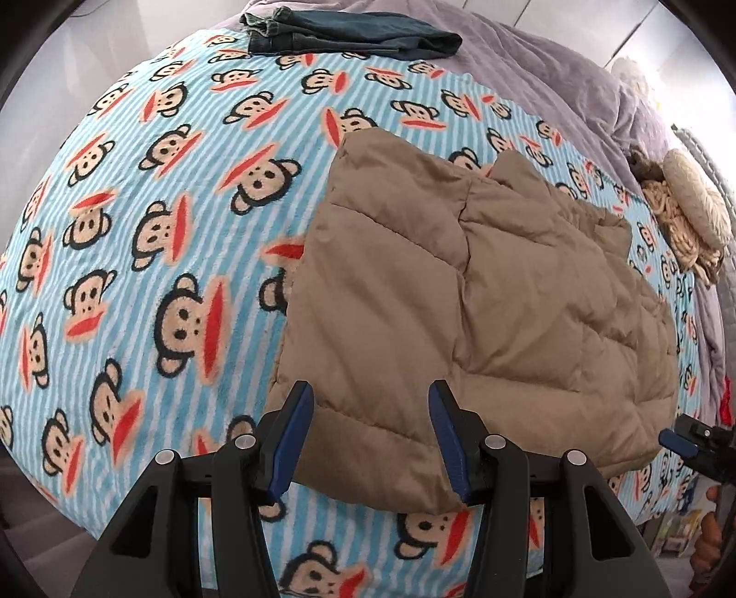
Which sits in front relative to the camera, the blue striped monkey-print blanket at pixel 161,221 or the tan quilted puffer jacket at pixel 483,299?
The tan quilted puffer jacket is closer.
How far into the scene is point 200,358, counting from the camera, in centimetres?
About 18.3 cm from the camera.
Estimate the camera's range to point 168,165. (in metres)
Approximately 0.219 m.
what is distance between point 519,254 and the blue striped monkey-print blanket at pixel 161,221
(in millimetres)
Looks like 313 mm.
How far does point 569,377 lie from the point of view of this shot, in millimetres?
Its depth is about 168 mm.
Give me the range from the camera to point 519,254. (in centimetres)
Close to 18.8 cm.
